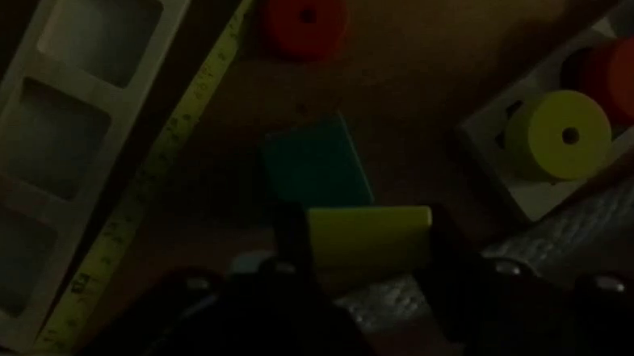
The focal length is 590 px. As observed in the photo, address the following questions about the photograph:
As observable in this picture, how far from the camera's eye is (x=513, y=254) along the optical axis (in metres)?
0.268

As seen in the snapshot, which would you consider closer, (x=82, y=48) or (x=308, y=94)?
(x=82, y=48)

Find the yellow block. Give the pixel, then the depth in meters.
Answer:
(369,244), 0.154 meters

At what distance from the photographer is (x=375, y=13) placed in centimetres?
26.8

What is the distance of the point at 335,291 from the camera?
26.4 centimetres

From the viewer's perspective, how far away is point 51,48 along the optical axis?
0.235 metres

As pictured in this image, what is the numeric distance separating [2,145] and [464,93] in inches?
7.96

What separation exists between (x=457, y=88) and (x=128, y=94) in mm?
146

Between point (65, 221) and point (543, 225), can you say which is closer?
point (65, 221)

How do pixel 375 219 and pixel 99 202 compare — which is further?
pixel 99 202

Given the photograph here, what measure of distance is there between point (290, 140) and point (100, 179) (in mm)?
88

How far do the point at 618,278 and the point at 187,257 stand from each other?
6.78 inches

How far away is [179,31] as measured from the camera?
251 millimetres

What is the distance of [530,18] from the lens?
0.928 ft

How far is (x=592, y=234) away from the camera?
10.81 inches

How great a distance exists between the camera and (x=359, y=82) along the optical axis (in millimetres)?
268

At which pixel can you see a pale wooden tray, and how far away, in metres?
(75, 81), 0.231 metres

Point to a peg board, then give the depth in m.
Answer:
(543, 194), 0.272 m

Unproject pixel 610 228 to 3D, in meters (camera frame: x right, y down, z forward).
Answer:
(0.128, 0.022, 0.277)

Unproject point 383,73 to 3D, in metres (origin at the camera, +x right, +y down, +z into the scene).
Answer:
(0.029, -0.047, 0.270)
